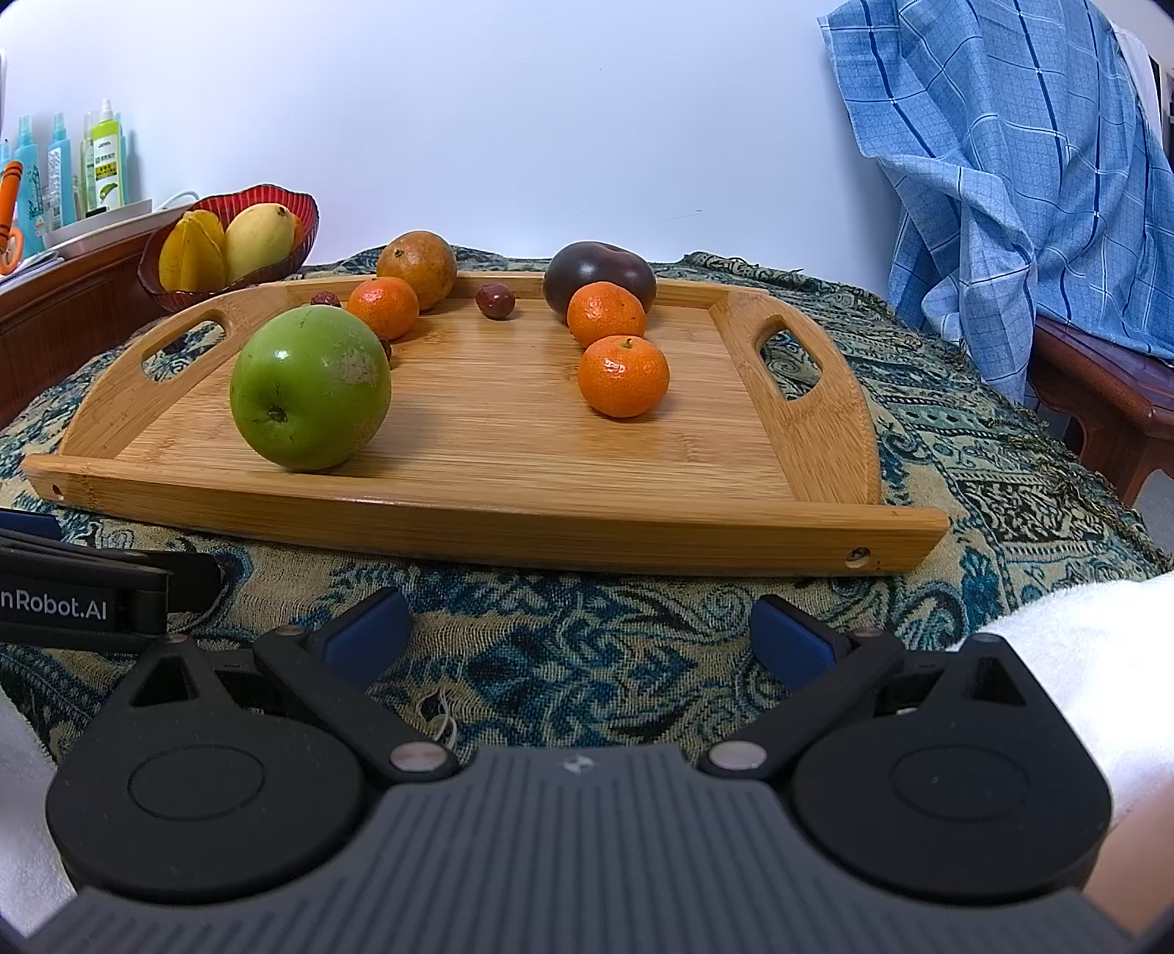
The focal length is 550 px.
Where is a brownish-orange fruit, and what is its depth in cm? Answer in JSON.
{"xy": [422, 260], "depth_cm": 31.2}
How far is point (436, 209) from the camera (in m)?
0.66
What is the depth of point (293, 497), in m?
0.15
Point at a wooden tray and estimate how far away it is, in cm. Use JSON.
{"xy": [491, 461], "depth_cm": 19.9}
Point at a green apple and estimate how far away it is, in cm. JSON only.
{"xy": [312, 376], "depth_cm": 15.7}
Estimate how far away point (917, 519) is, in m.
0.15
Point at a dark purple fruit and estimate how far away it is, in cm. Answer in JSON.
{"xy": [585, 263], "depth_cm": 29.4}
